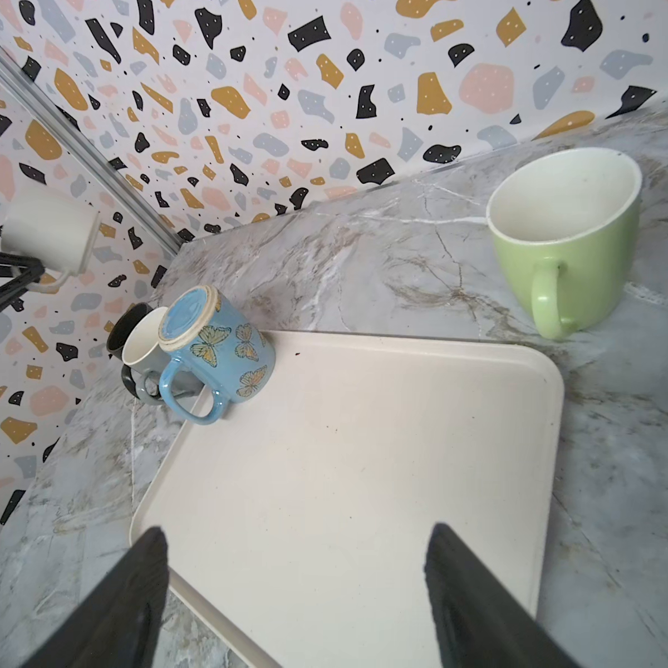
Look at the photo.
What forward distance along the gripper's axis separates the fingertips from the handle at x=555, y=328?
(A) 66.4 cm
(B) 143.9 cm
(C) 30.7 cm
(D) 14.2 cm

D

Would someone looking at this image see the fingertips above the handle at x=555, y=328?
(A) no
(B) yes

A

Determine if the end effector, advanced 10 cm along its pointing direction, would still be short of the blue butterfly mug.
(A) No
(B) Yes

B

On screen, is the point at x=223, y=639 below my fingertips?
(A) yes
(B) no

A

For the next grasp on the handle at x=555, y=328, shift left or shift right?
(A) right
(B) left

A

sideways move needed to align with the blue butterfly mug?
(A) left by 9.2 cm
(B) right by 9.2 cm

A

